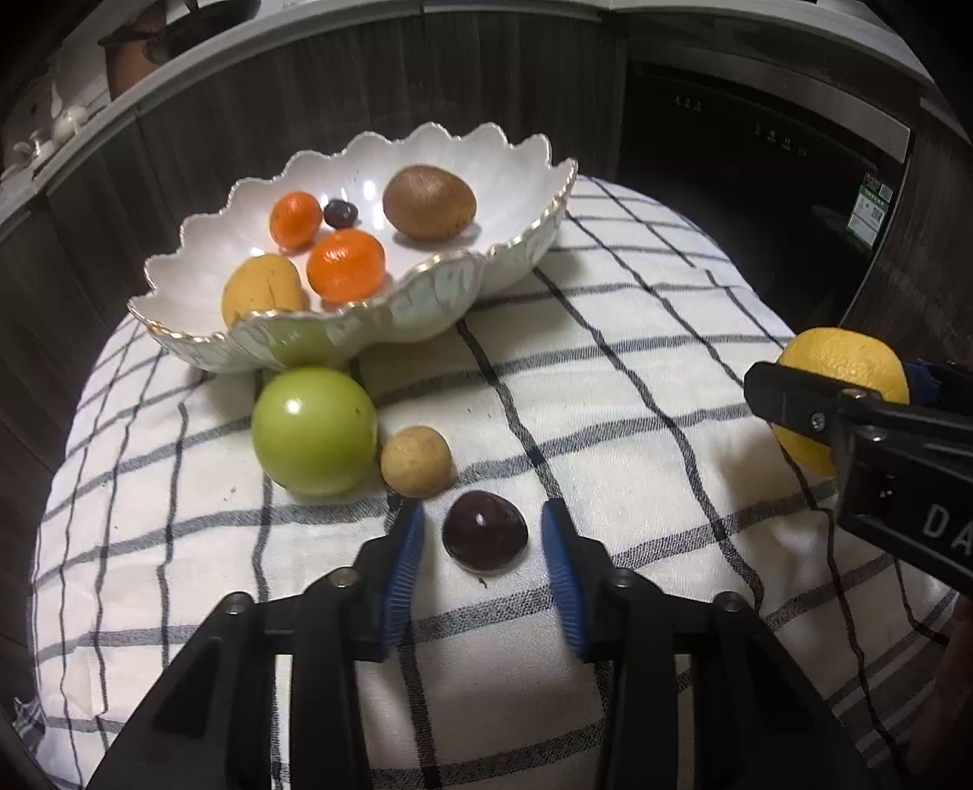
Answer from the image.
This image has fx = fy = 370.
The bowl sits 12 centimeters from the camera.
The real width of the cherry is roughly 3 centimeters.
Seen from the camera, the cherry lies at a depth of 11 centimeters.
